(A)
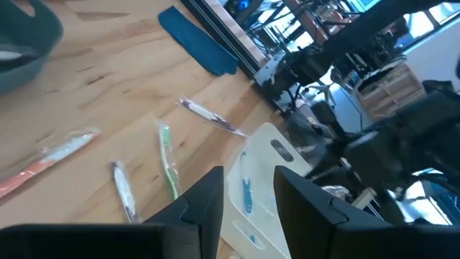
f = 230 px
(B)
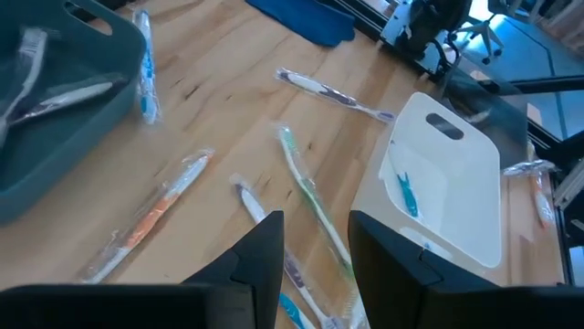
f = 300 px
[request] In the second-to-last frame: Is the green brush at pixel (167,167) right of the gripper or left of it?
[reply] Left.
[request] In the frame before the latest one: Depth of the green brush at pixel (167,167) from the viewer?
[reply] 33.8 cm.
